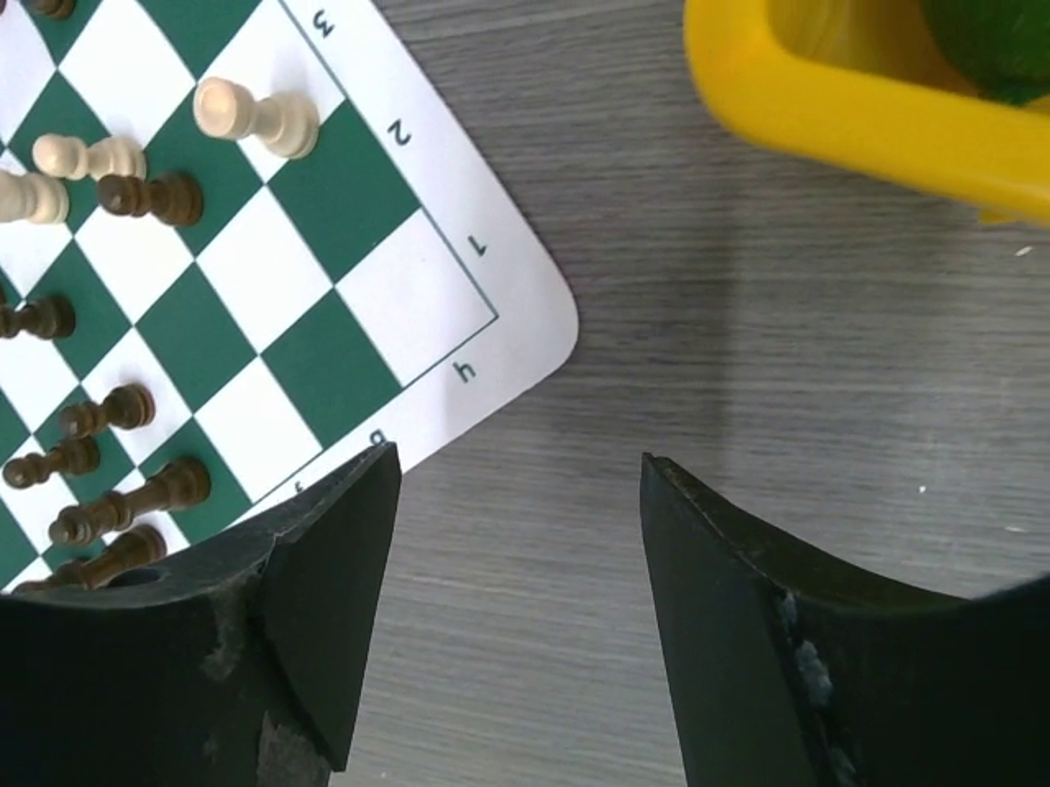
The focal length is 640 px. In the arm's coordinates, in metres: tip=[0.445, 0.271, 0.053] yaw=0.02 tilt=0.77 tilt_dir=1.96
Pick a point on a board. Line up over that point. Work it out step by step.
Board: pixel (363, 294)
Where the gripper would land: (555, 439)
Gap right in the image ≈ -0.057 m
Gap up in the image ≈ 0.039 m
Image right, in the arm's axes = (cos(yaw), sin(yaw)) = (cos(0.02), sin(0.02)) = (1.000, 0.020)
Image up, in the arm's axes = (-sin(yaw), cos(yaw)) = (-0.020, 1.000)
Move = gap right × image right + gap up × image up = -0.057 × (1.000, 0.020) + 0.039 × (-0.020, 1.000) = (-0.058, 0.038) m
Target = tip + move = (0.445, 0.271) + (-0.058, 0.038) = (0.387, 0.309) m
Distance to move = √((-0.058)² + 0.038²) = 0.069 m
Already lined up (within 0.02 m)? 0.069 ≥ 0.02, so no
